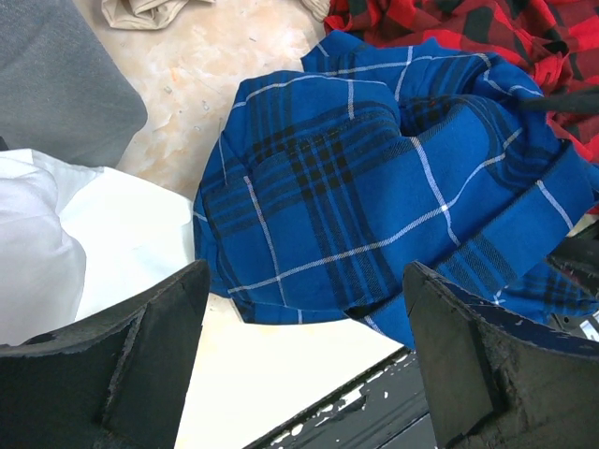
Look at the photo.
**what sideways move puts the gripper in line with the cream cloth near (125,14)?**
17.5 cm to the left

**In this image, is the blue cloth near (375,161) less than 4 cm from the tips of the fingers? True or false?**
false

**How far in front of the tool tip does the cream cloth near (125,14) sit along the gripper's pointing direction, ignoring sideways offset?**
29.4 cm

